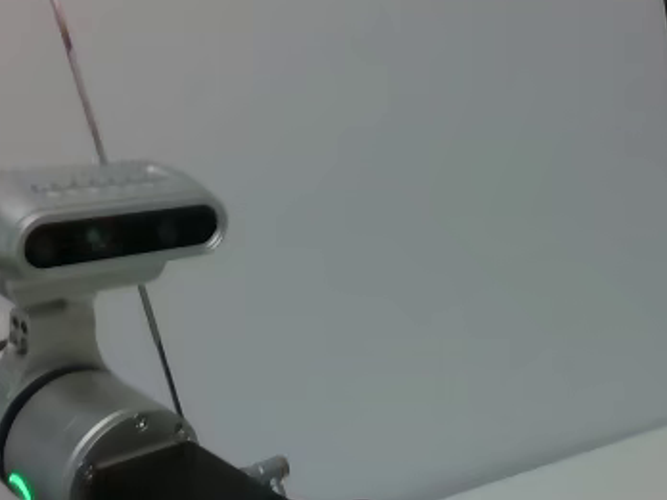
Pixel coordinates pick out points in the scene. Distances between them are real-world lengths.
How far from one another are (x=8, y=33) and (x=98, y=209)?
39.2 cm

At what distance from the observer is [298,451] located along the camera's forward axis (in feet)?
2.681

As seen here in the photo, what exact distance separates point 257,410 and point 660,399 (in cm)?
30.1

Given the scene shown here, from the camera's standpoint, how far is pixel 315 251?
79.4 centimetres

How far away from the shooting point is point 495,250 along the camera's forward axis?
2.671 ft

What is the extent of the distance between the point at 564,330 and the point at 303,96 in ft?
0.826

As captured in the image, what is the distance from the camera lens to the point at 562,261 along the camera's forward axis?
2.700 feet

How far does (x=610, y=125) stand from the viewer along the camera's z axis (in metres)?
0.813

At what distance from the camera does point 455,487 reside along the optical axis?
84.0cm

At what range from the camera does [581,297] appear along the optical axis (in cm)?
83.0

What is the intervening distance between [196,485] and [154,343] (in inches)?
15.90

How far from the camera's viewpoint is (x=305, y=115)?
0.778m

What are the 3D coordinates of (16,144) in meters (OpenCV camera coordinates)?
(-0.195, -0.064, 0.749)

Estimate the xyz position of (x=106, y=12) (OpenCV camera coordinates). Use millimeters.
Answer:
(-139, -146, 747)

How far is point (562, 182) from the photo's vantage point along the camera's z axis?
81.3cm

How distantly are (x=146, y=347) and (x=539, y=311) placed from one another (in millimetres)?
276

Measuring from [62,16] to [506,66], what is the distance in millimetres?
288

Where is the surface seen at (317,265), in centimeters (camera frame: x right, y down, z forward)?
(-1.1, 1.0, 79.6)
